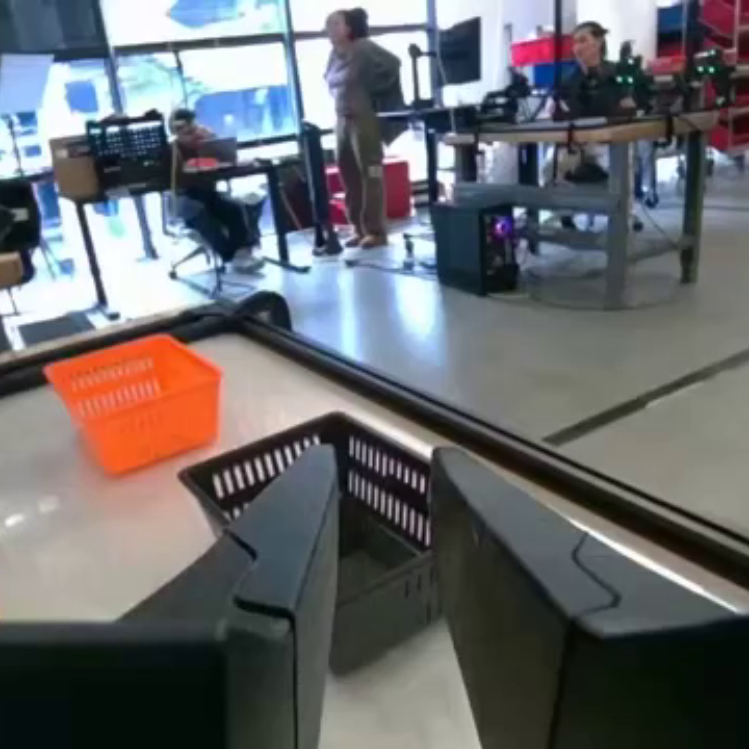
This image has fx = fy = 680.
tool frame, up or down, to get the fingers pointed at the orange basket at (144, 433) Go down.
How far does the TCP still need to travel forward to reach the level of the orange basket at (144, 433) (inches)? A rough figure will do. I'd say 15 in.
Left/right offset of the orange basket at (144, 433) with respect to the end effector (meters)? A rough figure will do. About 0.15 m to the left, I think.
